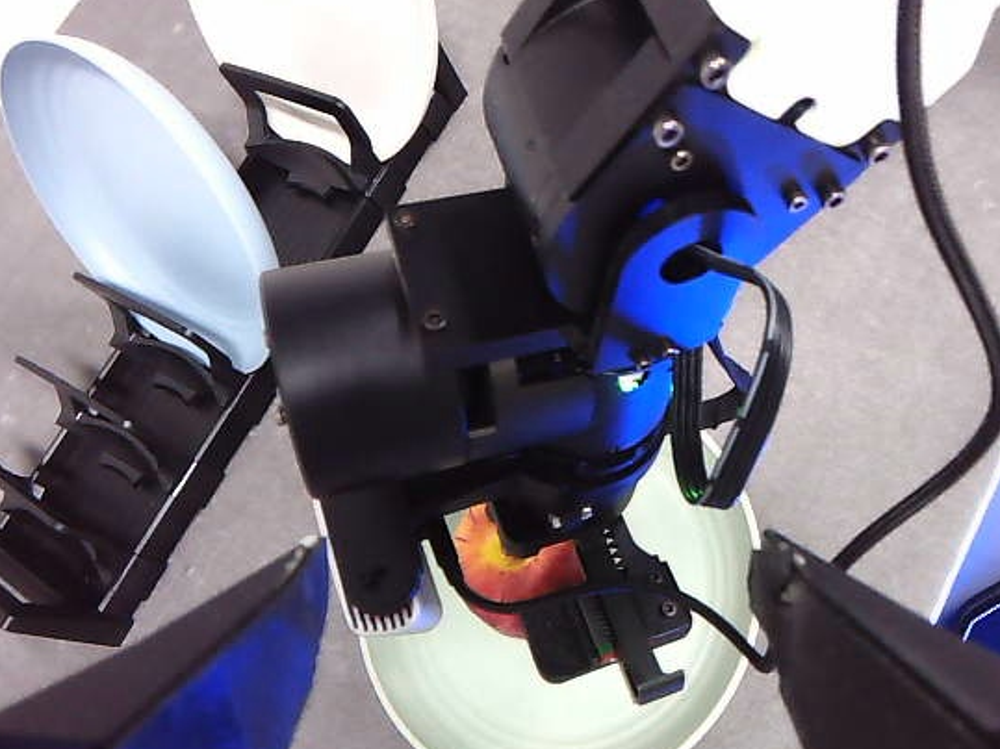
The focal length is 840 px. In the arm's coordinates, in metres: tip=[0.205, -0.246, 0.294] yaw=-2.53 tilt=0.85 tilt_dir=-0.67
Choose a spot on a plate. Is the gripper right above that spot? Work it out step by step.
Plate: pixel (151, 206)
Going straight down, the gripper lands at: (743, 713)
Gap right in the image ≈ -0.293 m
Gap up in the image ≈ 0.273 m
Image right, in the arm's axes = (cos(yaw), sin(yaw)) = (cos(-2.53), sin(-2.53)) = (-0.819, -0.574)
Image up, in the arm's axes = (-sin(yaw), cos(yaw)) = (0.574, -0.819)
Move = gap right · image right + gap up · image up = -0.293 · (-0.819, -0.574) + 0.273 · (0.574, -0.819) = (0.397, -0.055) m
New position = tip + move = (0.205, -0.246) + (0.397, -0.055) = (0.602, -0.301) m
Length of the move = √(0.397² + (-0.055)²) = 0.401 m
Lined up (within 0.02 m)? 0.401 ≥ 0.02, so no
